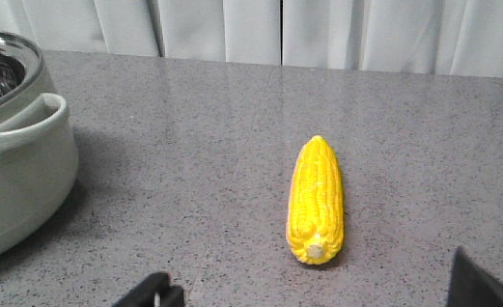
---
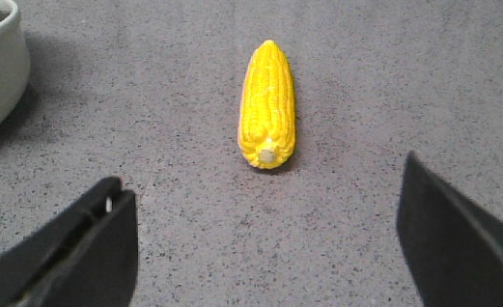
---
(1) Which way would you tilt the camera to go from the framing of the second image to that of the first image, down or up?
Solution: up
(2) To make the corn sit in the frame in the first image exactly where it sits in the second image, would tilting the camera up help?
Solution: no
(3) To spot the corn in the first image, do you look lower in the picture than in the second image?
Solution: yes
